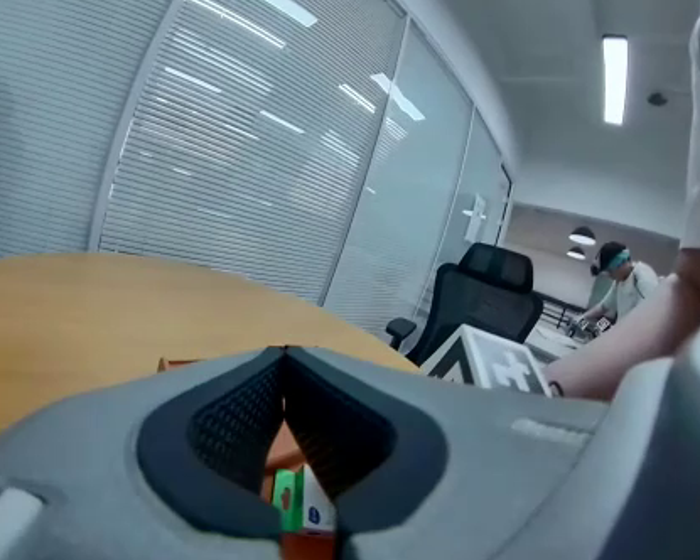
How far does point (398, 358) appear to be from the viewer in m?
0.69

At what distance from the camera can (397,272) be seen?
1812 mm

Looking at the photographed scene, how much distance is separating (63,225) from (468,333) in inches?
40.24

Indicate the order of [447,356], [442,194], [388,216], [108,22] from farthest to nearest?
[442,194] → [388,216] → [108,22] → [447,356]

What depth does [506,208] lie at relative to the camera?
11.289 feet

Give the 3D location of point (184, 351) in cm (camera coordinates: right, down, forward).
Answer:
(-26.2, 13.1, 36.7)

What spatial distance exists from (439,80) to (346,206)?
48.20 inches

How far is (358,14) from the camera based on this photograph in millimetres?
858

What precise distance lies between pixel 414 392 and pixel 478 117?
8.848 feet

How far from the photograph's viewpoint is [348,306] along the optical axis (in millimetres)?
1570

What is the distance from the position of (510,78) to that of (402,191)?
2456mm

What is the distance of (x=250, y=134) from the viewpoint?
30.98 inches

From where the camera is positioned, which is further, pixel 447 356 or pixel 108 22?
pixel 108 22

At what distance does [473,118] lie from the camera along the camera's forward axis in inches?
76.00

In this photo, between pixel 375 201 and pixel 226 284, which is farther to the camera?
pixel 375 201

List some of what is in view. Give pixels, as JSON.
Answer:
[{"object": "package", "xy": [302, 500]}]

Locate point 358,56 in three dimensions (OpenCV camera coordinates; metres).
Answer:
(0.098, -1.066, 0.957)

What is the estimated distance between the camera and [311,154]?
1.00 m
